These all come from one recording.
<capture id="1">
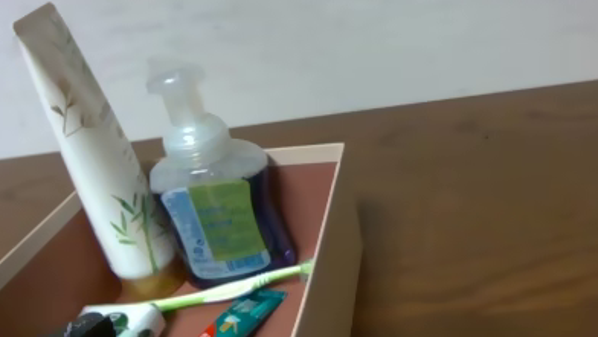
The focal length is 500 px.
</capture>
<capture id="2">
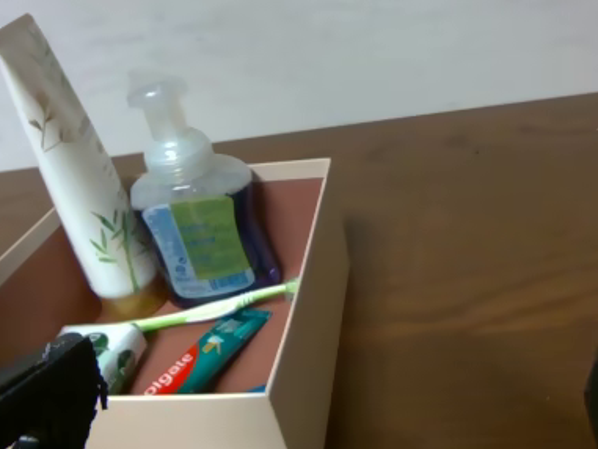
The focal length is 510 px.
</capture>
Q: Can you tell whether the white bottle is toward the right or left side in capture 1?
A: left
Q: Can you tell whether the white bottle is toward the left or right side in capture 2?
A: left
